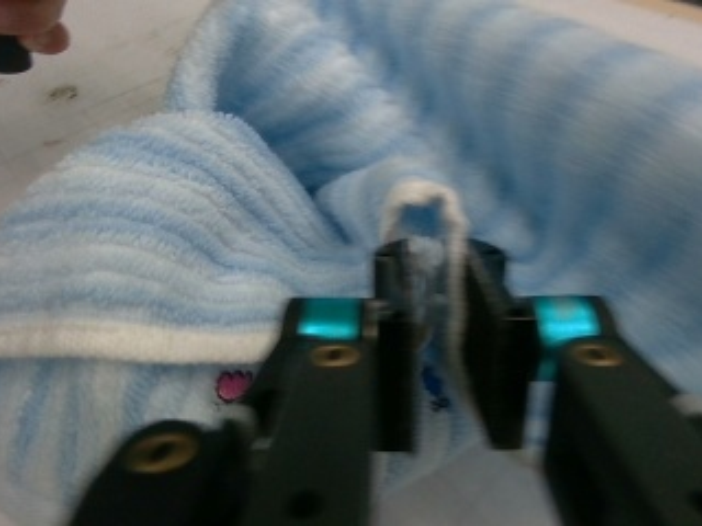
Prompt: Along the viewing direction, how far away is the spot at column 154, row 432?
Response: 0.062 m.

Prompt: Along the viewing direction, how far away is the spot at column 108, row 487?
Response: 0.053 m.

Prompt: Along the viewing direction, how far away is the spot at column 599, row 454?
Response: 0.056 m.

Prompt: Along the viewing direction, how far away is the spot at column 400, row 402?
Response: 0.084 m.

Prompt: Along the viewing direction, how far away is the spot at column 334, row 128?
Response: 0.197 m.

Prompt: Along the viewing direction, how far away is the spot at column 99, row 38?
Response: 0.354 m.

